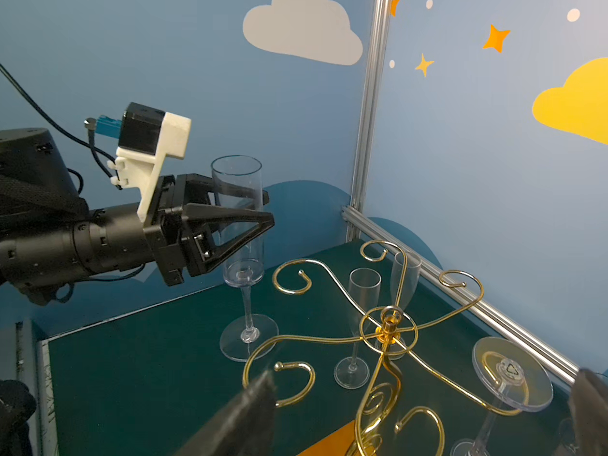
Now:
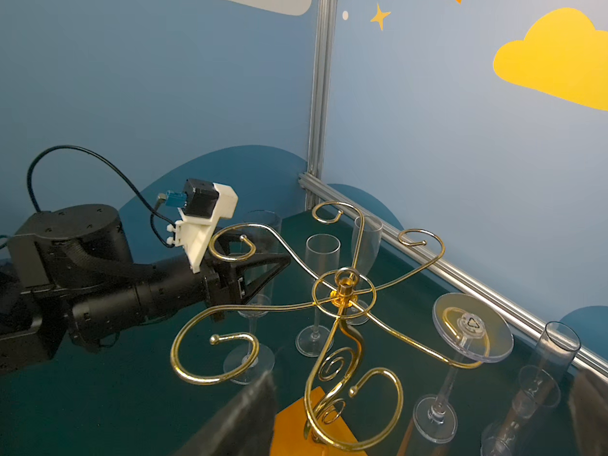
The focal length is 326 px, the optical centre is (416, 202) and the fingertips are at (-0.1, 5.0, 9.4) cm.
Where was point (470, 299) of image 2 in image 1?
[510, 344]
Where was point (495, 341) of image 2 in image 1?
[534, 389]
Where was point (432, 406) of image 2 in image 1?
[469, 451]
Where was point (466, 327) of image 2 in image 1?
[505, 373]
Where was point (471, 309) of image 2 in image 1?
[510, 355]
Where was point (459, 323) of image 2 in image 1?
[498, 368]
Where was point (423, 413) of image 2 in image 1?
out of view
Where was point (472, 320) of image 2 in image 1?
[511, 367]
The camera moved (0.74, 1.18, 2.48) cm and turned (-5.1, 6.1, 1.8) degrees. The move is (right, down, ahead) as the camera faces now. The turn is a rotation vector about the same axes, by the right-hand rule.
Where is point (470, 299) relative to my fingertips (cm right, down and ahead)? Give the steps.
Same point in image 1: (510, 344)
Lens distortion: small
With the camera's turn undone = (510, 344) rotated by (5.1, -6.1, -1.8) degrees = (475, 305)
Disparity in y = 305 - 299 = 6 px, too small to triangulate
Depth ≈ 30.4 cm
Right of the camera ≈ 5.1 cm
Down from the camera ≈ 8.5 cm
From the fingertips = (right, down, depth) - fingertips = (5.1, 8.5, 30.4) - (-0.1, 5.0, 9.4) = (5.2, 3.5, 21.0) cm
Would the fingertips close on that exact spot? no
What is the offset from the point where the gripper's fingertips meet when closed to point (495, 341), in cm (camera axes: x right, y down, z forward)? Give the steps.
Same point in image 1: (534, 389)
Lens distortion: small
With the camera's turn undone = (534, 389) rotated by (5.1, -6.1, -1.8) degrees = (497, 344)
Disparity in y = 344 - 341 = 3 px, too small to triangulate
Depth ≈ 26.8 cm
Right of the camera ≈ 6.5 cm
Down from the camera ≈ 10.7 cm
From the fingertips = (right, down, depth) - fingertips = (6.5, 10.7, 26.8) - (-0.1, 5.0, 9.4) = (6.6, 5.7, 17.4) cm
Would the fingertips close on that exact spot? no
